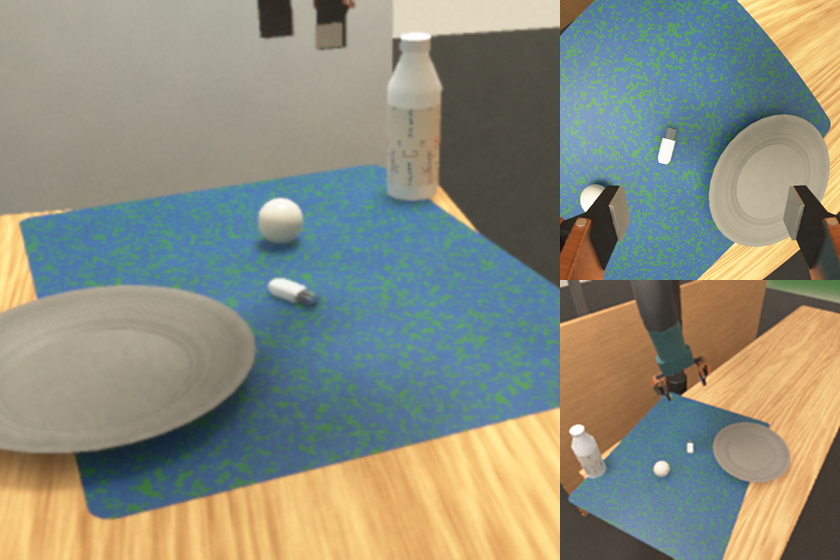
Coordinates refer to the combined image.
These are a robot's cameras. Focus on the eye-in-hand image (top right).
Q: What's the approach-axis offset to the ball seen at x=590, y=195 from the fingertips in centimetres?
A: 13.0 centimeters
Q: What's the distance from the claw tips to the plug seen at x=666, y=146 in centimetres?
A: 20.2 centimeters
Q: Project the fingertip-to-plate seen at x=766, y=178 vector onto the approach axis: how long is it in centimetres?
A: 23.1 centimeters
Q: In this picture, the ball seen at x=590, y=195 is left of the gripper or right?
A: left
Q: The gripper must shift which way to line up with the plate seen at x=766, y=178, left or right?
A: right
